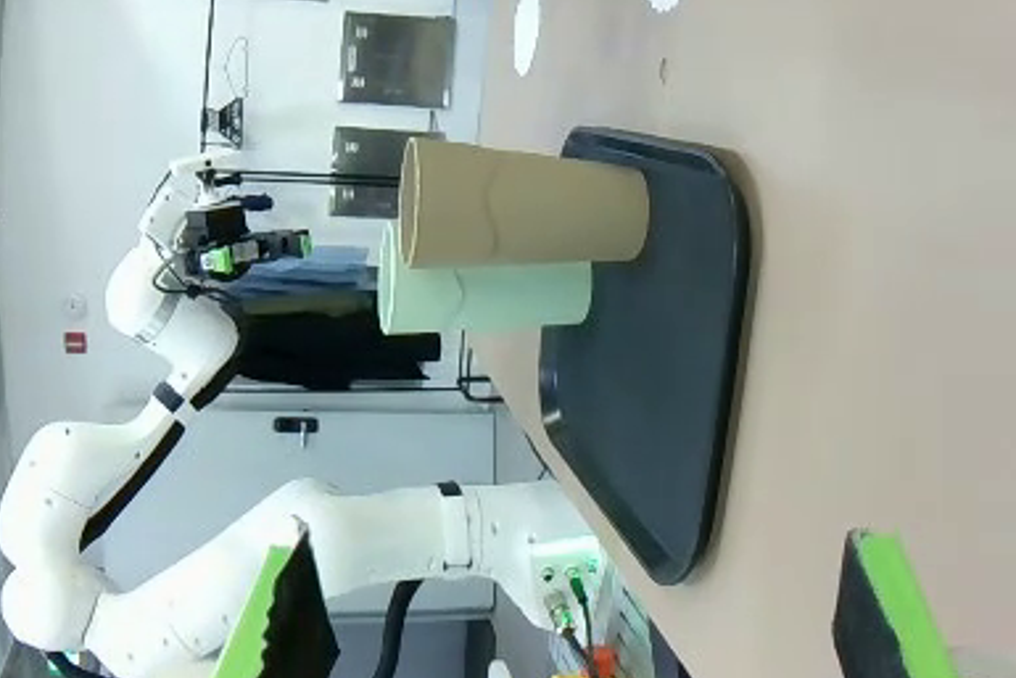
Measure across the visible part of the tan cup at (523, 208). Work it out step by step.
Real span ≈ 6.9 cm
Edge pixels: (523, 154), (523, 262)
Span in the image = 262 - 154 = 108 px
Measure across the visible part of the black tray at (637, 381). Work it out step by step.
Real span ≈ 26.1 cm
Edge pixels: (620, 531), (664, 141)
Span in the image = √((664 - 620)² + (531 - 141)²) = 392 px
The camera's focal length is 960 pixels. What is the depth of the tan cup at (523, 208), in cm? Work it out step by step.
Distance from the camera = focal length × real span / span in the image = 960 × 6.9 / 108 = 61.3 cm
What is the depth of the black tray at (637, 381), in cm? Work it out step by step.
Distance from the camera = focal length × real span / span in the image = 960 × 26.1 / 392 = 63.9 cm
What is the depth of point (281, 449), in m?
4.46
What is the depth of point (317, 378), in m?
4.33
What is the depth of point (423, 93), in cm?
430.8
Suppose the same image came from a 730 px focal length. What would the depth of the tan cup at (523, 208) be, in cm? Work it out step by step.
Distance from the camera = focal length × real span / span in the image = 730 × 6.9 / 108 = 46.6 cm
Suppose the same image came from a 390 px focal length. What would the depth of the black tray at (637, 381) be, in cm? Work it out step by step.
Distance from the camera = focal length × real span / span in the image = 390 × 26.1 / 392 = 26.0 cm
